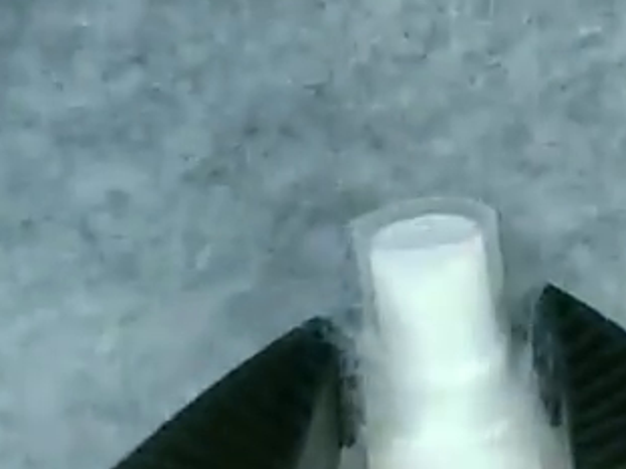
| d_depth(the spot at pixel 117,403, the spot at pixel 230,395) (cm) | 2.7 |
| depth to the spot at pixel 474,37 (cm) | 11.0 |
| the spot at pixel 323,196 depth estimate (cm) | 12.1 |
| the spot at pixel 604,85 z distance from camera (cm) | 11.0 |
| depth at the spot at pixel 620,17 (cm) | 10.6 |
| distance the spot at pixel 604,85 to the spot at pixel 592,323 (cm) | 3.1 |
